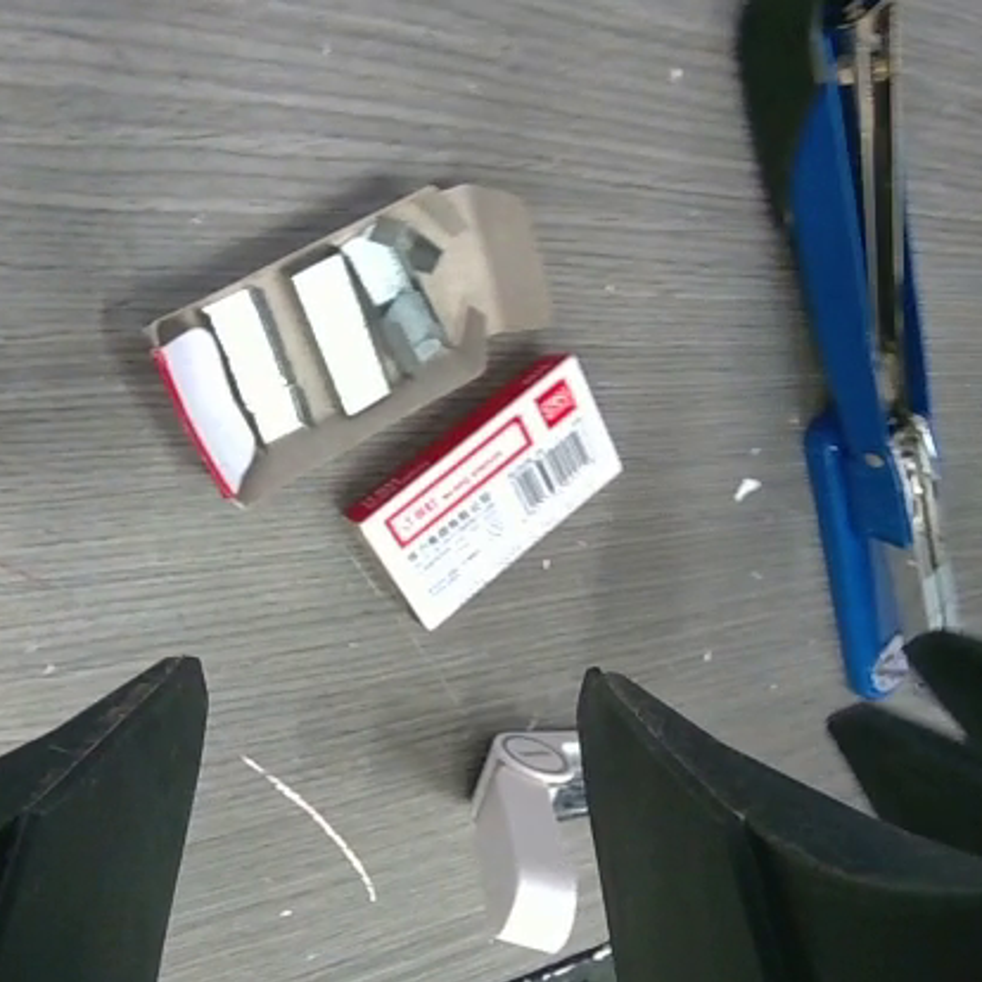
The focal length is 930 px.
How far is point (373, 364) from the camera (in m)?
0.210
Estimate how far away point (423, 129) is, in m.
0.201
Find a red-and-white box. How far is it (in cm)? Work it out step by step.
Location: (444, 523)
Edge pixels: (387, 571), (597, 408)
Span in pixels = √((597 − 387)² + (571 − 408)²) = 266 px
True span ≈ 6.8 cm
Depth = focal length × true span ÷ span in pixels = 930 × 6.8 ÷ 266 = 23.8 cm
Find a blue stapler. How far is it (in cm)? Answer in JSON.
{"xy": [814, 58], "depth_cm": 21.9}
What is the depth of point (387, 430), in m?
0.226
